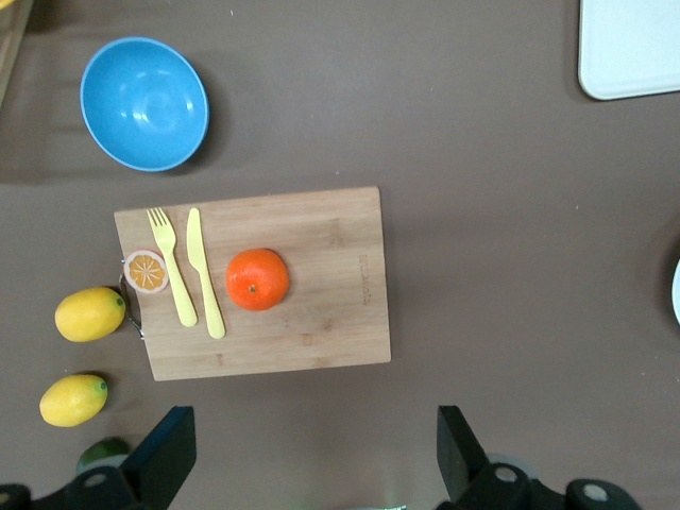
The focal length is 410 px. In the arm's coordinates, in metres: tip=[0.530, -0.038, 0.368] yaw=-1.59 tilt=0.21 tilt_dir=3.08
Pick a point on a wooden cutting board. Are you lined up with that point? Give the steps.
Wooden cutting board: pixel (318, 234)
Where the gripper would land: (337, 222)
Offset right in the picture ~ -0.025 m
Offset up in the picture ~ -0.014 m
Picture right, in the arm's axes = (cos(yaw), sin(yaw)) = (cos(-1.59), sin(-1.59)) = (-0.019, -1.000)
Picture up, in the arm's axes = (-sin(yaw), cos(yaw)) = (1.000, -0.019)
Move = offset right * picture right + offset up * picture up = -0.025 * (-0.019, -1.000) + (-0.014) * (1.000, -0.019) = (-0.014, 0.025) m
New position = tip + move = (0.530, -0.038) + (-0.014, 0.025) = (0.516, -0.013) m
Length of the move = sqrt((-0.014)**2 + 0.025**2) = 0.029 m
Lined up (within 0.02 m)? 0.029 >= 0.02, so no
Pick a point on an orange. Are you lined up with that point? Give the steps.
Orange: pixel (256, 278)
Where the gripper would land: (337, 222)
Offset right in the picture ~ -0.093 m
Offset up in the picture ~ -0.051 m
Picture right, in the arm's axes = (cos(yaw), sin(yaw)) = (cos(-1.59), sin(-1.59)) = (-0.019, -1.000)
Picture up, in the arm's axes = (-sin(yaw), cos(yaw)) = (1.000, -0.019)
Move = offset right * picture right + offset up * picture up = -0.093 * (-0.019, -1.000) + (-0.051) * (1.000, -0.019) = (-0.049, 0.094) m
New position = tip + move = (0.530, -0.038) + (-0.049, 0.094) = (0.481, 0.056) m
Length of the move = sqrt((-0.049)**2 + 0.094**2) = 0.106 m
Lined up (within 0.02 m)? 0.106 >= 0.02, so no
